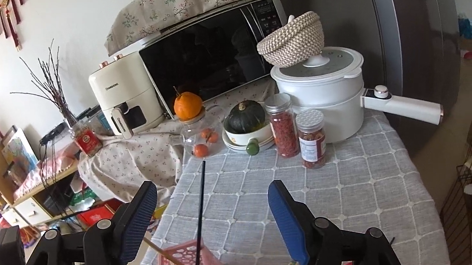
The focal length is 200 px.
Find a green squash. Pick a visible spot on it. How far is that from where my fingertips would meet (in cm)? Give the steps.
Where the fingertips would meet: at (215, 187), depth ≈ 12.9 cm
Green squash: at (247, 116), depth ≈ 50.3 cm
Forward = object depth − fingertip depth = 50.3 − 12.9 = 37.4 cm
Right of the fingertips ≈ 8.5 cm
Down from the fingertips ≈ -7.5 cm
Total distance = √(forward² + right² + down²) = √(37.4² + 8.5² + (-7.5)²) = 39.1 cm
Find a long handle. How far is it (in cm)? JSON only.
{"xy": [151, 244], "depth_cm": 25.6}
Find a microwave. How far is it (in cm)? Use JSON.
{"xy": [207, 55], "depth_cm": 57.2}
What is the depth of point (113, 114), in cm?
61.2
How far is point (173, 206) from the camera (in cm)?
47.0
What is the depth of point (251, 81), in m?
0.632
